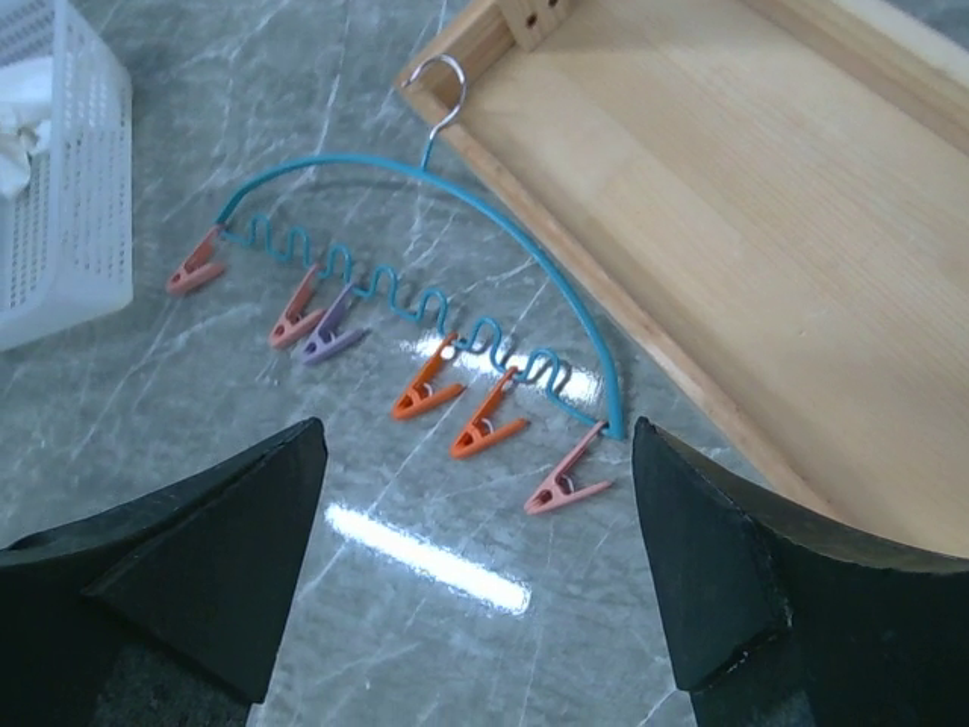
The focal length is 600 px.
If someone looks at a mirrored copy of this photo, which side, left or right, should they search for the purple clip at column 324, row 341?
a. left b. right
b. right
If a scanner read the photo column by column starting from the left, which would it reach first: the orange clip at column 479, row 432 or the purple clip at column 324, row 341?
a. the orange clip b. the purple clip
b. the purple clip
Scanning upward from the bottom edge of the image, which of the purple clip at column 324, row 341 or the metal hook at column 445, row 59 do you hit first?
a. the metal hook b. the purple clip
b. the purple clip
